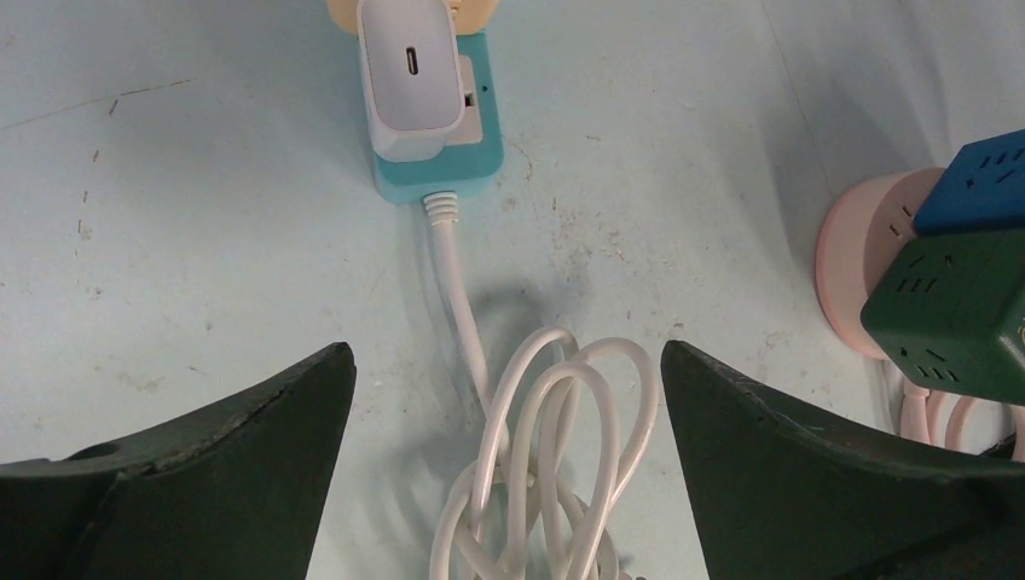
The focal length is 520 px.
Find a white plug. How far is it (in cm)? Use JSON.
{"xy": [407, 30], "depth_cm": 14.9}
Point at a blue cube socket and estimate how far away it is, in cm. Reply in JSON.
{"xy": [461, 172], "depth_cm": 19.6}
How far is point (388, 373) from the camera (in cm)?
21.8
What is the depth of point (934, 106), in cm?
29.8
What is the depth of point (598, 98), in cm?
24.4
